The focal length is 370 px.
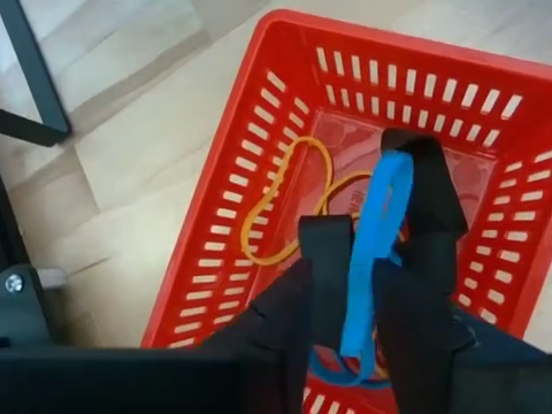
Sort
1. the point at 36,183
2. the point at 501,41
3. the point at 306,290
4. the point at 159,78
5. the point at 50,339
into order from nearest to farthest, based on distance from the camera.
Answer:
the point at 306,290 < the point at 501,41 < the point at 50,339 < the point at 159,78 < the point at 36,183

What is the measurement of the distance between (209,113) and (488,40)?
141 millimetres

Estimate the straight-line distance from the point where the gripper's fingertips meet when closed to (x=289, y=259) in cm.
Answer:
7.4

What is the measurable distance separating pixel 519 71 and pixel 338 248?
8.0cm

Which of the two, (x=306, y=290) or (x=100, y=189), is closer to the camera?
(x=306, y=290)

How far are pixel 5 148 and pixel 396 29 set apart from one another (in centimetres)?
25.1

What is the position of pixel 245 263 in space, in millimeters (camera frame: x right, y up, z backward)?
(-14, -27, -176)

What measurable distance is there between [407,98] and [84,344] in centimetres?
21.6

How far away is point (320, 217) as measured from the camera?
0.455ft

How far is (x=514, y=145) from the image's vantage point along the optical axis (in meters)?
0.137

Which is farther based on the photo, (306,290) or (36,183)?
(36,183)

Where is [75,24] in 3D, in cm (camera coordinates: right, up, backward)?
(-12.6, 11.5, -24.5)

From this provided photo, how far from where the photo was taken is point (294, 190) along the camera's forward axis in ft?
0.598

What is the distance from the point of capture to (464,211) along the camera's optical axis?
0.156 meters

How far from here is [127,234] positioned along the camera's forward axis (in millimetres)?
217

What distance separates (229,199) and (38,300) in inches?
5.06

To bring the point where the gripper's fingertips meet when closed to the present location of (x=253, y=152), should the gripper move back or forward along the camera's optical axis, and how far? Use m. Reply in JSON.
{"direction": "forward", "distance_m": 0.046}

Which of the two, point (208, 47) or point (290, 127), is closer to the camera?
point (290, 127)

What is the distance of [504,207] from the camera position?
0.437 feet

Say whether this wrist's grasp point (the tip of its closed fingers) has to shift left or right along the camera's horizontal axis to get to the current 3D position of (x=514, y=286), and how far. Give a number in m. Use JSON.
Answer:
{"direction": "right", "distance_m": 0.053}

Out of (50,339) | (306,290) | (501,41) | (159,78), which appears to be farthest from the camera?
(159,78)

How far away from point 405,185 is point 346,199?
47mm

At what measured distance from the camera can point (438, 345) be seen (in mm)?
60

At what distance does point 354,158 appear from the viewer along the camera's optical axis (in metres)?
0.174

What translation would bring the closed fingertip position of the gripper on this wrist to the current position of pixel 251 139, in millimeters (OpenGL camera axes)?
(-29, 47, -41)

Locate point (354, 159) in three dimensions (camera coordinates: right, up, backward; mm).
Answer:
(38, 23, -174)

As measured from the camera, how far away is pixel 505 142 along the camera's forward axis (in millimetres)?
139
